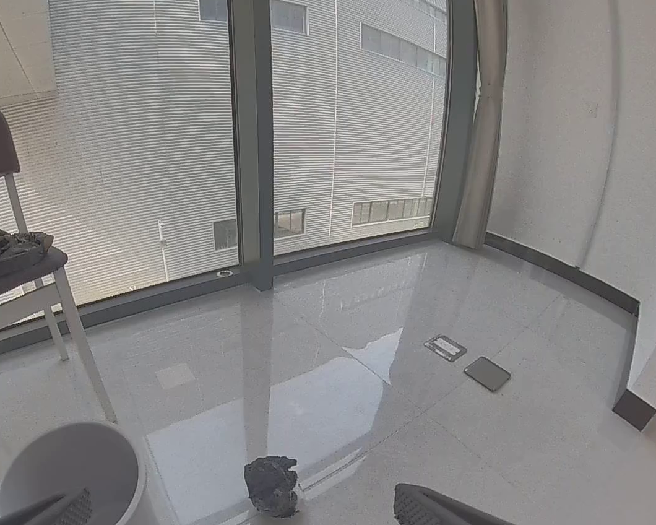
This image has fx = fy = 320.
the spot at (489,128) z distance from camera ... 6.2ft
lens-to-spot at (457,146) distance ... 6.8ft
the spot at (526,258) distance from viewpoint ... 7.0ft
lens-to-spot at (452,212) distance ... 7.2ft
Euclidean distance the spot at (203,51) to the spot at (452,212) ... 5.8ft
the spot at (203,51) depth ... 3.4ft
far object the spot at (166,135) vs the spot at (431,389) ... the spot at (166,135)
